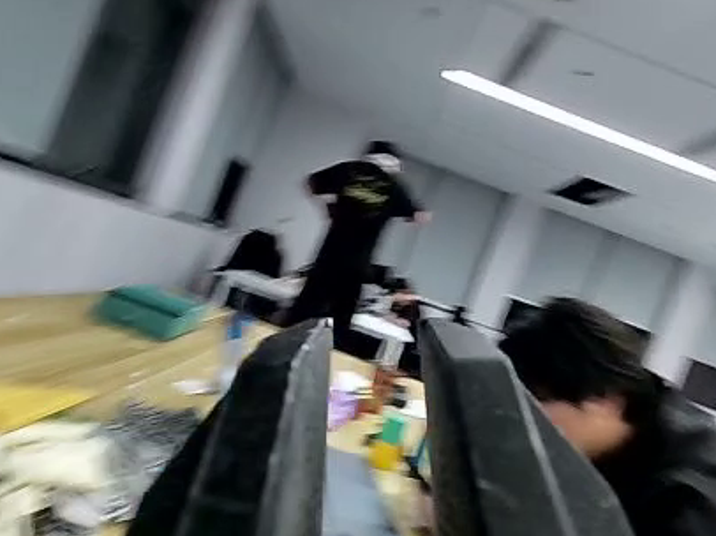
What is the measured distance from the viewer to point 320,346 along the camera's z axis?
8.7 cm

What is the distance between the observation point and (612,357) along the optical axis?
79.3 cm

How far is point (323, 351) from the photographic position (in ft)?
0.29

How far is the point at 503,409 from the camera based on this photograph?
0.217ft

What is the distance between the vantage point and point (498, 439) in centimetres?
6.3

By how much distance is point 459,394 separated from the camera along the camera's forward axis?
0.226ft

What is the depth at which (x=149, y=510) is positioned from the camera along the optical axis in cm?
5.9

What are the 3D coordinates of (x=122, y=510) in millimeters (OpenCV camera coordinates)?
(-239, 246, 524)

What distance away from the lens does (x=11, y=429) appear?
0.46 metres

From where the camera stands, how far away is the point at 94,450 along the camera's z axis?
0.51 m
